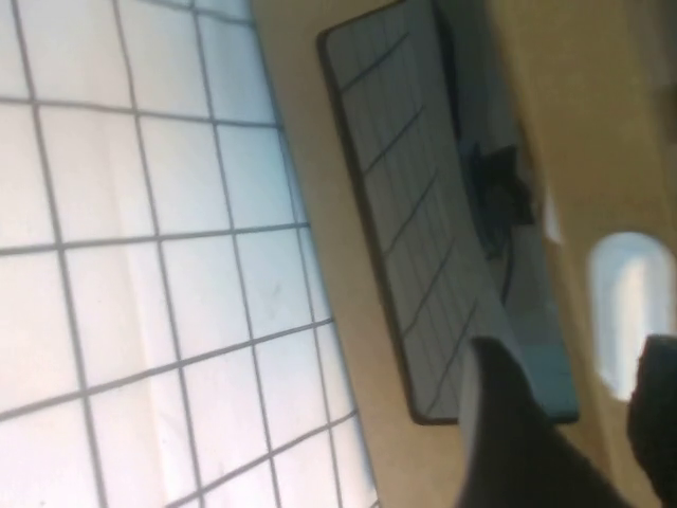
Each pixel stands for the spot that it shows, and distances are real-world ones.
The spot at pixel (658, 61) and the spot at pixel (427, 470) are one hundred ninety-two millimetres apart.
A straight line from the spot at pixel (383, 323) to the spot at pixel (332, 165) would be seventy-seven millimetres long.
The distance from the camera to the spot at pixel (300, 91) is two hundred ninety-seven millimetres.
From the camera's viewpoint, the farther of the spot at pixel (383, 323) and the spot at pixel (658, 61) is the spot at pixel (383, 323).
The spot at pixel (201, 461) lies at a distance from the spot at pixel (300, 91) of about one hundred sixty-eight millimetres.
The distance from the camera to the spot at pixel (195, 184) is two hundred sixty-one millimetres.
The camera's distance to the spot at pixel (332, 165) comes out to two hundred ninety-seven millimetres.
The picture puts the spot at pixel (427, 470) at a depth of two hundred ninety-four millimetres.
